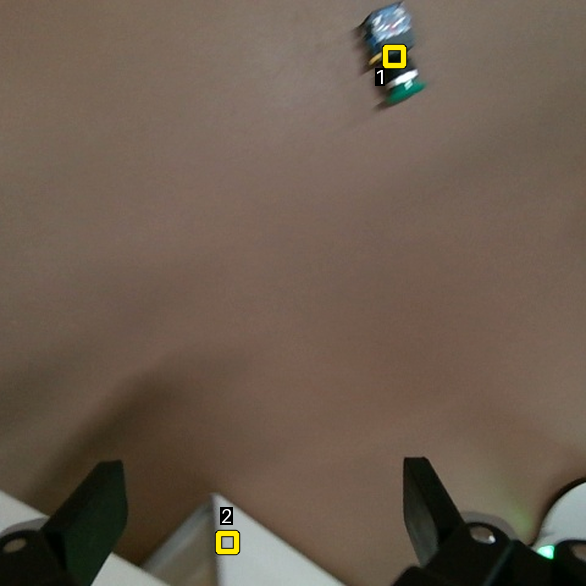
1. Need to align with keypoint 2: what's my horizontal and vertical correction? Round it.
Adjust 5 cm to the left and 21 cm down.
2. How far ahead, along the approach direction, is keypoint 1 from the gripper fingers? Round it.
Something like 30 cm.
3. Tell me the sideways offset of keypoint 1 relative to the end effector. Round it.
About 11 cm to the right, I think.
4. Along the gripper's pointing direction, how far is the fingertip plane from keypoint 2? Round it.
About 27 cm.
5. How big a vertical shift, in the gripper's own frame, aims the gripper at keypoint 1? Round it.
Nudge it 25 cm up.
